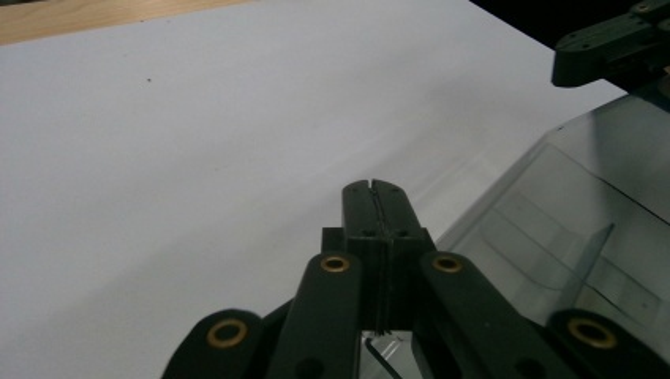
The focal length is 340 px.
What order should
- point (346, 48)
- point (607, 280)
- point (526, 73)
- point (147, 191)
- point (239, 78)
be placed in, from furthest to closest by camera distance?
point (526, 73), point (346, 48), point (239, 78), point (607, 280), point (147, 191)

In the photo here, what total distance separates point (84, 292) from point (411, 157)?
208 mm

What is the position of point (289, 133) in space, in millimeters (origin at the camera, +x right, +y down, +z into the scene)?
(-32, -40, 242)

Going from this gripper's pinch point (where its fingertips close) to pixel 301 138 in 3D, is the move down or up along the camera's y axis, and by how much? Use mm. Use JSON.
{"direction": "up", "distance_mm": 44}

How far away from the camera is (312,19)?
13.68 inches

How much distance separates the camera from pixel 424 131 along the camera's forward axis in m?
0.273

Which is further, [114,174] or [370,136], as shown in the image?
[370,136]

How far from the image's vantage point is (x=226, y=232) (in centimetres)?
18.6

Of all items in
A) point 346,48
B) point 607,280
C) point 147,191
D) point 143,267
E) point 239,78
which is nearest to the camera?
point 143,267

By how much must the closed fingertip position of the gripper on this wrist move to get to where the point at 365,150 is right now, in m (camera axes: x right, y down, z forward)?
(0.012, -0.035, 0.133)

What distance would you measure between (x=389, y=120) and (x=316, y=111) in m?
0.058

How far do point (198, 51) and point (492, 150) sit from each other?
251mm

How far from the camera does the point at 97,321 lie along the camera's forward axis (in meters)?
0.148

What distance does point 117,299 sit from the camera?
0.155 meters

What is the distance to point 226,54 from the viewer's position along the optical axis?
0.931 feet

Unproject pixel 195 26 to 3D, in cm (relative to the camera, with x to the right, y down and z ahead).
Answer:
(-12.3, -14.4, 30.0)

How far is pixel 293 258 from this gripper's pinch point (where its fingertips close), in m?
0.084

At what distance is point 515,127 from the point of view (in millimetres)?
302

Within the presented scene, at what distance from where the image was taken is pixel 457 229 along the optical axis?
0.217 meters

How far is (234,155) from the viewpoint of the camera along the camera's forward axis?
0.220m

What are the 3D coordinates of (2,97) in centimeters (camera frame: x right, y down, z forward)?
(-20.7, -5.8, 21.2)

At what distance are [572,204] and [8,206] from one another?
338mm

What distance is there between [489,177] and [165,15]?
33.3 centimetres

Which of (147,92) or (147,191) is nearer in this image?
(147,191)

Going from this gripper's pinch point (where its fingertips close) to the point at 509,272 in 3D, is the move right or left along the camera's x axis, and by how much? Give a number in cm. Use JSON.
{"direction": "right", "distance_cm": 9.5}

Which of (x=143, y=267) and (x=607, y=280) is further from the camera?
(x=607, y=280)

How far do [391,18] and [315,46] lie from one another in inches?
4.78
